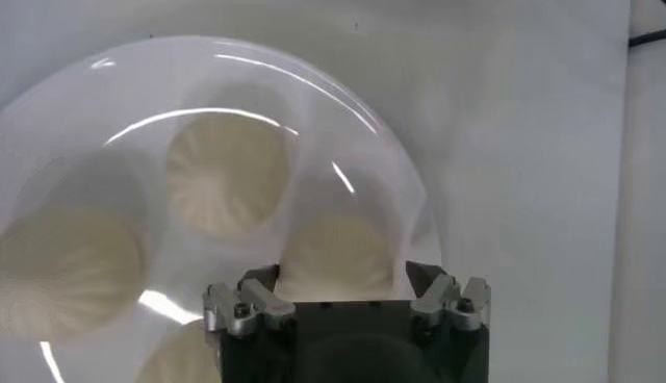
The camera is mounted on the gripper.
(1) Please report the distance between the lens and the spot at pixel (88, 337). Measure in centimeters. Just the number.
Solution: 22.4
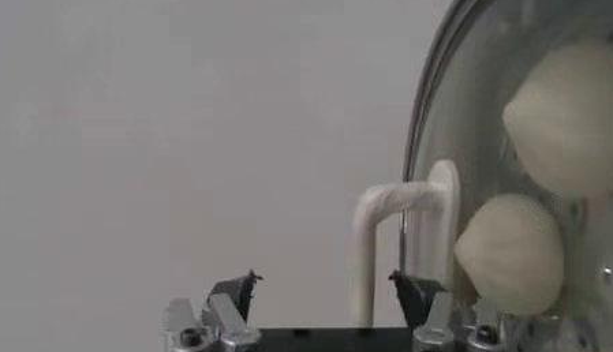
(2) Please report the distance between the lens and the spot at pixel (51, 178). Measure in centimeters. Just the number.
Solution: 46.1
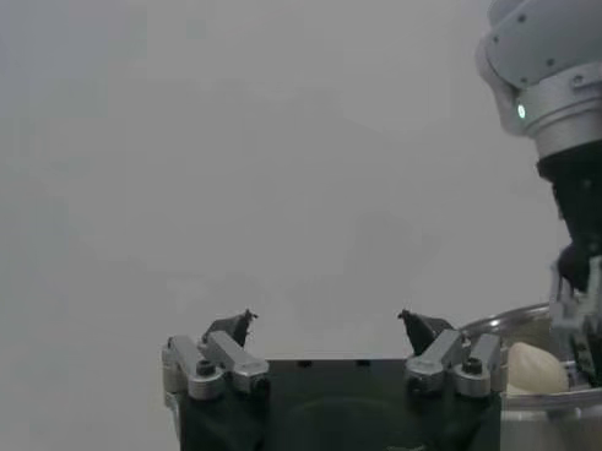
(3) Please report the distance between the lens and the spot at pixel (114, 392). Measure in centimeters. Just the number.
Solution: 61.9
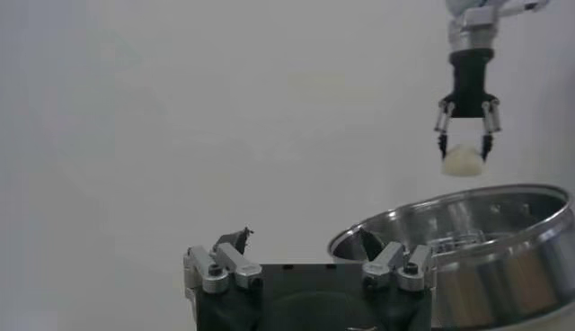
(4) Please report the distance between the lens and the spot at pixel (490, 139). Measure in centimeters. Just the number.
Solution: 47.7
